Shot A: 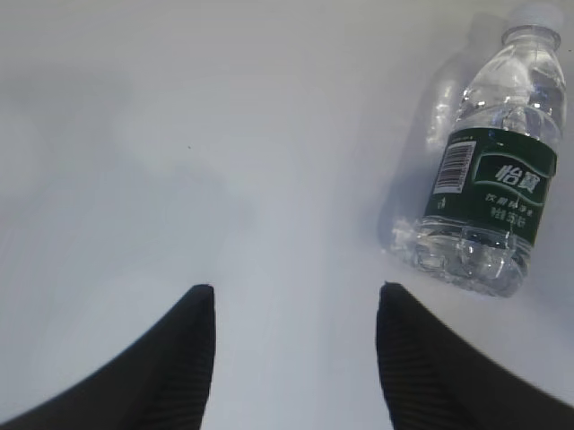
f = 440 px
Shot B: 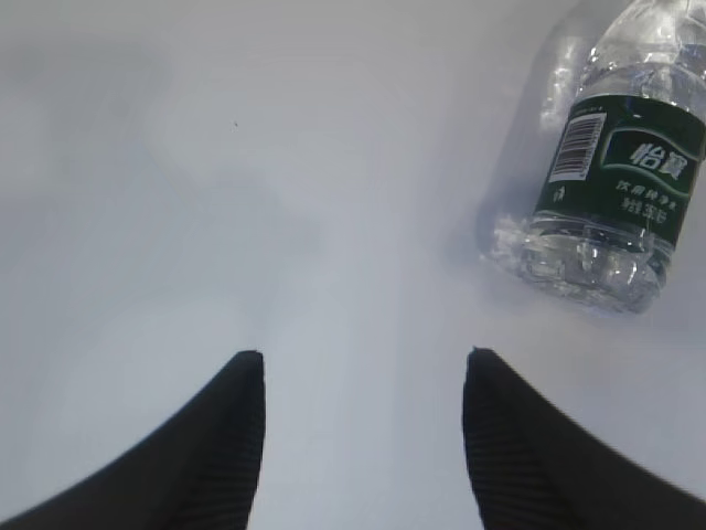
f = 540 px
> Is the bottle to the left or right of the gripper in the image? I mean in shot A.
Right
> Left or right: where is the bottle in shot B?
Right
